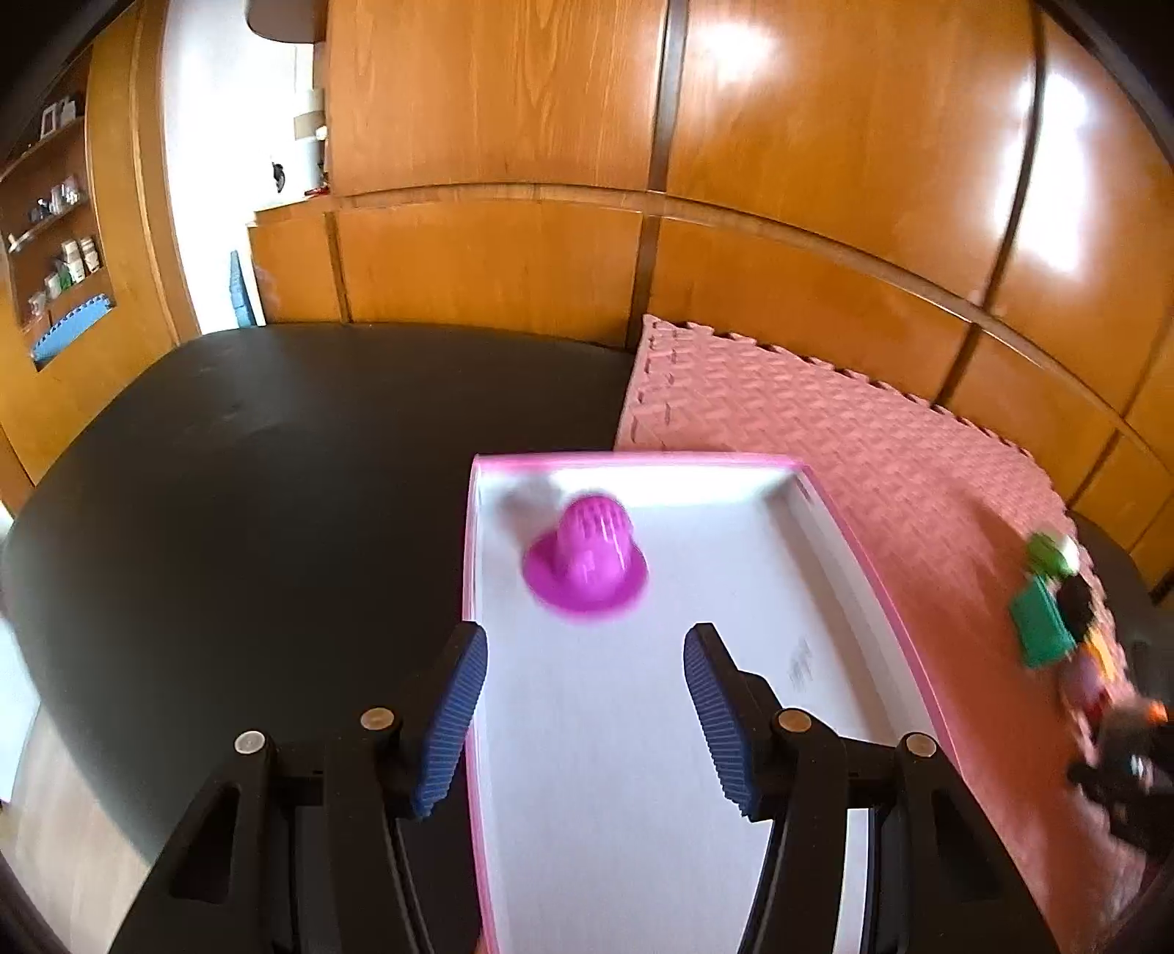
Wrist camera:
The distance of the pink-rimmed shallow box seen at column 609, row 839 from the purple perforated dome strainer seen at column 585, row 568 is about 10.9 cm.
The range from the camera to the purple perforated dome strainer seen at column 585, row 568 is 18.4 cm.
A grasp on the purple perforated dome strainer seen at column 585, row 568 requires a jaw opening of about 5.2 cm.
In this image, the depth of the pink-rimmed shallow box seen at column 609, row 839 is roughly 13.1 cm.
